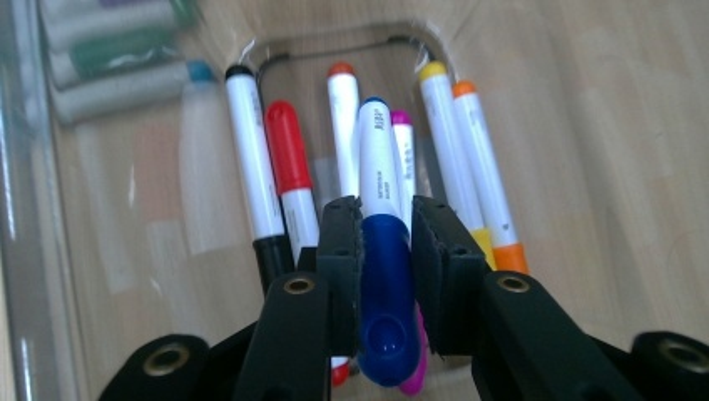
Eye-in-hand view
Question: Which is farther from the spot the photo was taken from, the point at (208, 229) or the dark blue marker at (383, 276)? Reply in plain English.
Answer: The more distant is the point at (208, 229).

Question: Distance from the dark blue marker at (383, 276) to the point at (186, 301) (cm)? Reply in plain English.
Answer: Estimated: 13.1 cm.

Question: How big is the depth gap between the point at (171, 199) and the point at (383, 353) (cm)? Reply in plain English.
Answer: Close to 10.3 cm.

Question: What's the camera's distance to the point at (398, 336) (cm)? Reply in plain English.
Answer: About 8.3 cm.

Question: What is the depth value of the point at (39, 49) (cm)? Reply in plain English.
Answer: About 17.8 cm.

